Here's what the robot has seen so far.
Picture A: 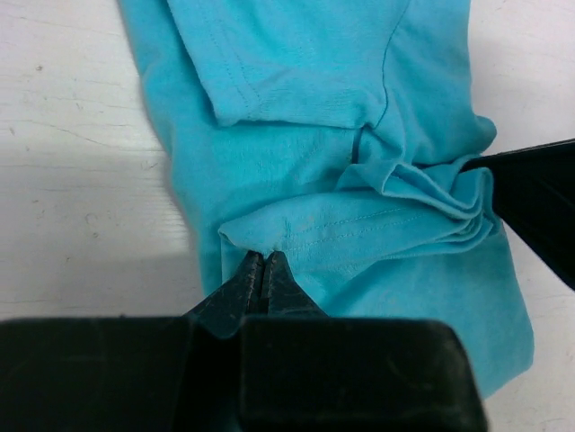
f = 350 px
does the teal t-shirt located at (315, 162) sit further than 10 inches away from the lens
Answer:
no
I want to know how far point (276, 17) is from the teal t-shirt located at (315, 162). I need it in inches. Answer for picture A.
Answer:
The 3D distance between point (276, 17) and the teal t-shirt located at (315, 162) comes to 2.7 inches.
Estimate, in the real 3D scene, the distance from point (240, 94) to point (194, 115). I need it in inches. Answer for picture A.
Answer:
The segment joining point (240, 94) and point (194, 115) has a length of 0.9 inches.
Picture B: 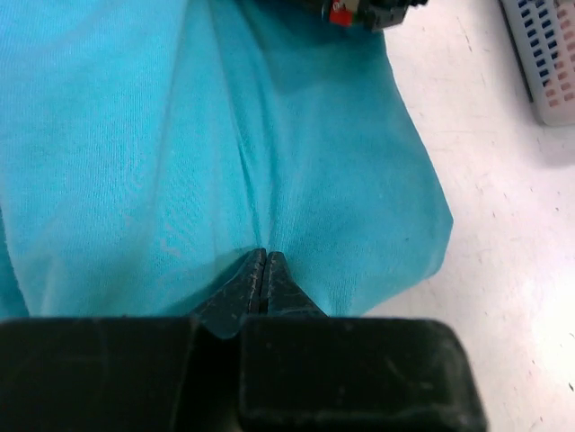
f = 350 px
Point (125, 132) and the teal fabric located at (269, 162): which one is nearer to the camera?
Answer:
Checking point (125, 132) against the teal fabric located at (269, 162), the one with less depth is point (125, 132).
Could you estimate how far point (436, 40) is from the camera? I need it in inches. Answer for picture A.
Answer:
Point (436, 40) lies at roughly 7.5 inches from the camera.
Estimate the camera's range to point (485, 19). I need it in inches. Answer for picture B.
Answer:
Looking through the camera, point (485, 19) is about 13.4 inches away.
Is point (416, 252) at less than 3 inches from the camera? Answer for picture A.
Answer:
no
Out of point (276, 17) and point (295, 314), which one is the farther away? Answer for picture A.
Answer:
Comparing point (276, 17) with point (295, 314), the object at greater depth is point (276, 17).
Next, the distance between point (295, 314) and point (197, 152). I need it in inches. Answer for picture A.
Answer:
Between point (295, 314) and point (197, 152), the distance is 3.7 inches.
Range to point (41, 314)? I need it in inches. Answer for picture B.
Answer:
Along the camera's viewing axis, point (41, 314) is 4.3 inches out.
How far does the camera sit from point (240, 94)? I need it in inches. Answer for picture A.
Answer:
Seen from the camera, point (240, 94) lies at a depth of 5.7 inches.
